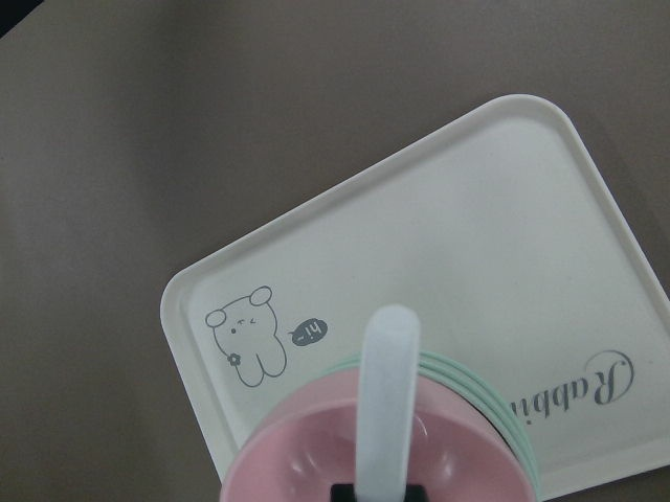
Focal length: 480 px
the depth at pixel 201,31? Measure in centimeters. 37
How long would a straight line from pixel 565,232 to pixel 269,109 be? Measure in centimeters. 21
From where the camera sits, does pixel 20,482 lie nearer than pixel 269,109? No
what depth is pixel 565,232 at
Measure in centimeters. 28
distance from camera to pixel 123,278? Measure in centimeters. 39
I need to know: is pixel 172,118 over 16 cm from the camera? Yes
distance from pixel 545,204 to pixel 20,482? Measure in centimeters. 49
At what distance from the camera does pixel 545,204 appear? Measure in centimeters. 28
